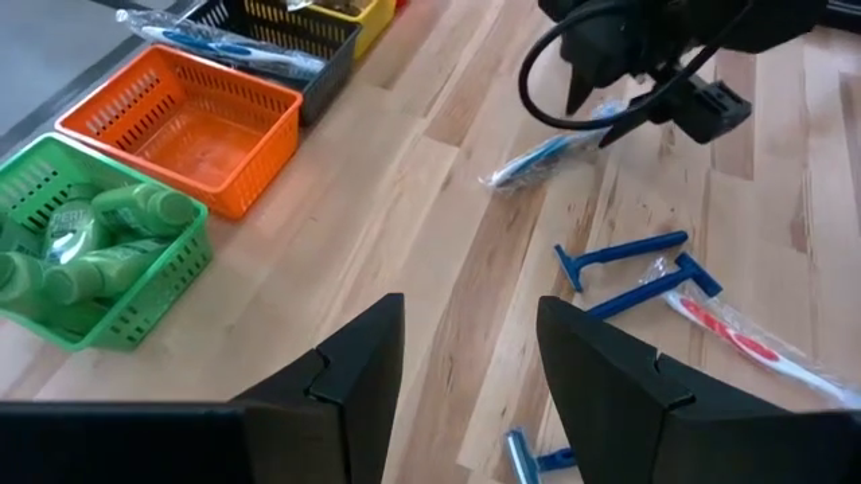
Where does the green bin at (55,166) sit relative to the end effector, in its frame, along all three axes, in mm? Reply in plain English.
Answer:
296 mm to the left, 1 mm up and 229 mm forward to get there.
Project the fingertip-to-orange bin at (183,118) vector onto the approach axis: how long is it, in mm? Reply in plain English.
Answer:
323 mm or so.
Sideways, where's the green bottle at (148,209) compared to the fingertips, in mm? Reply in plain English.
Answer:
Close to 192 mm to the left.
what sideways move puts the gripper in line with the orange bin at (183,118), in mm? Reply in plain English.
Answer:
245 mm to the left, roughly.
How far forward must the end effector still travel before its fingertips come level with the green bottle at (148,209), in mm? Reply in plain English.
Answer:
Approximately 169 mm.
